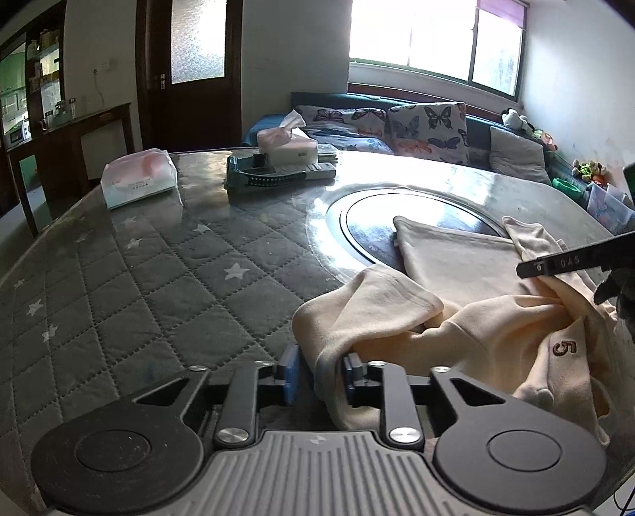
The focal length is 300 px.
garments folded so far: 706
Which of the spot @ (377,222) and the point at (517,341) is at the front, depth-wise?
the point at (517,341)

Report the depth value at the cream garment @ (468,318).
approx. 179mm

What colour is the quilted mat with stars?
The quilted mat is dark grey.

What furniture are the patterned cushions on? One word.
sofa

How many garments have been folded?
706 garments

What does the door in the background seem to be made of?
dark wood and textured glass

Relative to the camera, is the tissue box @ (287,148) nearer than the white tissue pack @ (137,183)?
no

